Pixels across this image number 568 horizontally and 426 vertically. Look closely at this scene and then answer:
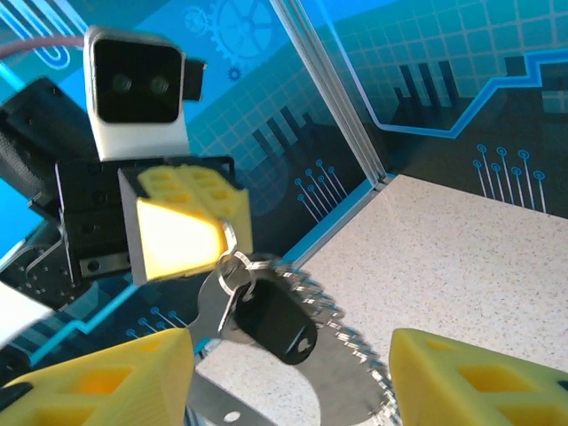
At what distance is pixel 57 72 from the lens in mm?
601

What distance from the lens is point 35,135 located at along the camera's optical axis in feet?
0.709

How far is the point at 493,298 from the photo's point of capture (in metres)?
0.540

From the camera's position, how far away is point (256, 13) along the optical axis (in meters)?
0.717

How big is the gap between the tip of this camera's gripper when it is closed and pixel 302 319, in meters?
0.043

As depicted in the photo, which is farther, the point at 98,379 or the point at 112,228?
the point at 112,228

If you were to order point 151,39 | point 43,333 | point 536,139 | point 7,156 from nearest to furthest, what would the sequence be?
point 151,39, point 7,156, point 536,139, point 43,333

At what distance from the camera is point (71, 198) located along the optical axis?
0.556ft

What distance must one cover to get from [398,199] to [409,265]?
8.16 inches

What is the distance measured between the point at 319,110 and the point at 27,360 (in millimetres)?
728

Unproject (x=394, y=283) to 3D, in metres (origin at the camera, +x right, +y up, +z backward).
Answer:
(0.208, -0.128, -0.661)

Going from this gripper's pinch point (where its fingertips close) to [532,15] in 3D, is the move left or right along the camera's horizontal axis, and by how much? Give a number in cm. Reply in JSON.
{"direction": "right", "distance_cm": 29.1}

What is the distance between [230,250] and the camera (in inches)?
5.23

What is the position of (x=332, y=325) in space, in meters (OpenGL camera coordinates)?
(0.019, -0.044, -0.139)

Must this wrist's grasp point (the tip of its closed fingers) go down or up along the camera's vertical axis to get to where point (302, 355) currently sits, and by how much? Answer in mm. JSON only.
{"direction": "down", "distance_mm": 21}

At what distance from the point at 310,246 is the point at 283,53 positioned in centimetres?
46.6

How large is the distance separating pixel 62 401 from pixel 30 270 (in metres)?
0.255

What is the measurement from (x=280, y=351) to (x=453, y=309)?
51.6 centimetres

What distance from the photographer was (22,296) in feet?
0.902

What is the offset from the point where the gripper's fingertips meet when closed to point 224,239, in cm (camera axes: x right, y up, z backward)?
(-2.4, 2.6, -4.0)

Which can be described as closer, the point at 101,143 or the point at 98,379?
the point at 98,379

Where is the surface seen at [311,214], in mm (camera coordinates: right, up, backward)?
(71, 6, -930)

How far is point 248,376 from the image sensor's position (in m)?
0.690

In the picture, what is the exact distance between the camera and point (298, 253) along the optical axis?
916 millimetres

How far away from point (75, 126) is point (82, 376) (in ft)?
0.689

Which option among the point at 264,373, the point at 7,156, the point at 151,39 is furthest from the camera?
the point at 264,373

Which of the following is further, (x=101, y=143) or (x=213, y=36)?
(x=213, y=36)
